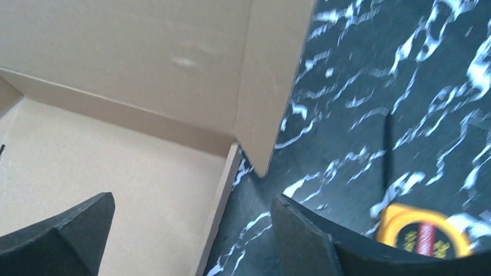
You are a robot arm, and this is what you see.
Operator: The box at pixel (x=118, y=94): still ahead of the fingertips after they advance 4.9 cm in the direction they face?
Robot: yes
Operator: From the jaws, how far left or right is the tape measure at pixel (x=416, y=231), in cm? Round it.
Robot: right by 17
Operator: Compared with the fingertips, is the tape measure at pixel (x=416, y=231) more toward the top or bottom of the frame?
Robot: bottom
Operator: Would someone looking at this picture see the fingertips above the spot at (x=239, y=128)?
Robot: no
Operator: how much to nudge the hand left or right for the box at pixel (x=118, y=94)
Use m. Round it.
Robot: left by 0.06
